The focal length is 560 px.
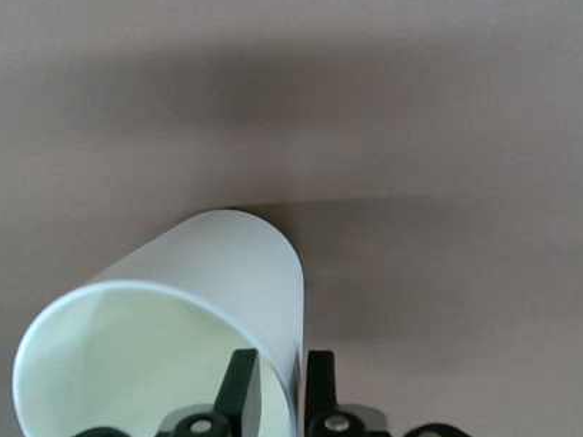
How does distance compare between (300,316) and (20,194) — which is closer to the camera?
(300,316)

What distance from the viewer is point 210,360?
0.218 metres

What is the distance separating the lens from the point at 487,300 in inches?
8.37

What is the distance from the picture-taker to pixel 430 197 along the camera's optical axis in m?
0.199

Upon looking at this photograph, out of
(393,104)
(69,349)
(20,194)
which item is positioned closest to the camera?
(69,349)

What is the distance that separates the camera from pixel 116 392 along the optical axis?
18.3 centimetres

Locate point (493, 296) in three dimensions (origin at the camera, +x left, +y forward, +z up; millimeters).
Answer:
(-78, 212, -30)

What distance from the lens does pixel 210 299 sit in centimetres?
14.1

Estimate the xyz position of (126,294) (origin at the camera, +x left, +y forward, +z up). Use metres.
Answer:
(0.057, 0.195, -0.026)

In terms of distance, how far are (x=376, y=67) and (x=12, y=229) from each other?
15.8cm

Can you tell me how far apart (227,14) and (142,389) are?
0.423 ft

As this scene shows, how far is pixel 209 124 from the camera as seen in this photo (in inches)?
7.87

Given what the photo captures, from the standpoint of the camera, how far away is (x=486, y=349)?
22.1cm

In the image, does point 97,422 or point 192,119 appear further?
point 192,119

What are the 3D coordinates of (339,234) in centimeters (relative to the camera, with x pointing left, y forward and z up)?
(-1.8, 21.0, -0.6)

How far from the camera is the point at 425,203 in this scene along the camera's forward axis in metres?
0.201

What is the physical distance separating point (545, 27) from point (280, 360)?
133 mm

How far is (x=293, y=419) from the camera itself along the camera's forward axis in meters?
0.141

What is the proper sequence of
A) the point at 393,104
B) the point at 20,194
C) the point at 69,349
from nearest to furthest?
the point at 69,349, the point at 393,104, the point at 20,194

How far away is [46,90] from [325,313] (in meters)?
0.135

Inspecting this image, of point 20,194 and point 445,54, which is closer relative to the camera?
point 445,54

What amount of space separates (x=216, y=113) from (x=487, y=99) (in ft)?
0.312

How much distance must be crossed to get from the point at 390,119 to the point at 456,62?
0.029m
